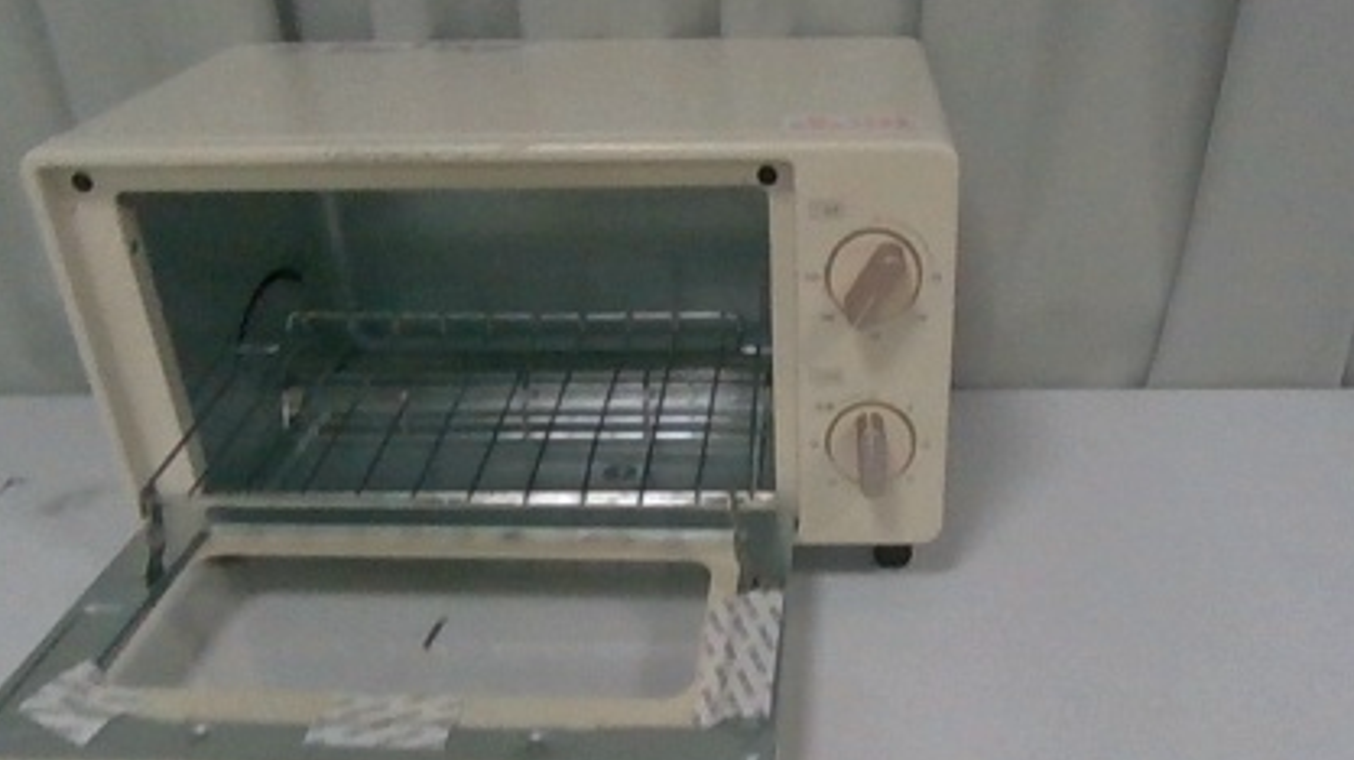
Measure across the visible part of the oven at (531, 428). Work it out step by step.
Actual span ≈ 34.4 cm
Opposite edges: (108, 428), (946, 428)
Span in pixels = 946 - 108 = 838 px
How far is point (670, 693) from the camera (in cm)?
50.4
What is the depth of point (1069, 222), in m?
0.691
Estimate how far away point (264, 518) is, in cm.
55.1
